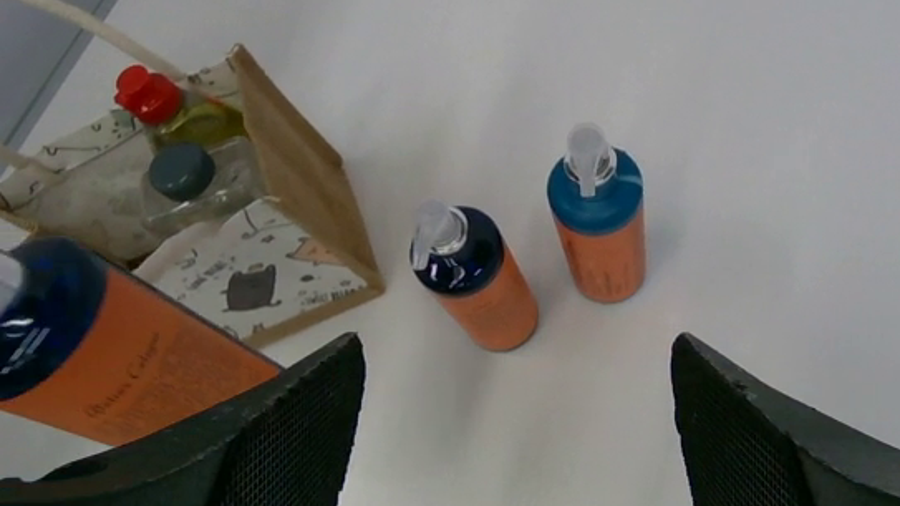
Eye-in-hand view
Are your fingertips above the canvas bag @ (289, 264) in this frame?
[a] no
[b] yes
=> a
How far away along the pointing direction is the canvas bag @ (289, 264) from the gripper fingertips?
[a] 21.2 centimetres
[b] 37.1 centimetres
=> a
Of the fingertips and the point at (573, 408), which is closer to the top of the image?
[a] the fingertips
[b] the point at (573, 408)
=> a
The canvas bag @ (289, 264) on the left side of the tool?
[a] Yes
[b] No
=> a
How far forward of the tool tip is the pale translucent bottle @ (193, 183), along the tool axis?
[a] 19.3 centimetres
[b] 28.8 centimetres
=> a
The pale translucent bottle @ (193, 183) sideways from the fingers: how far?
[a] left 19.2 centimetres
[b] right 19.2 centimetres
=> a
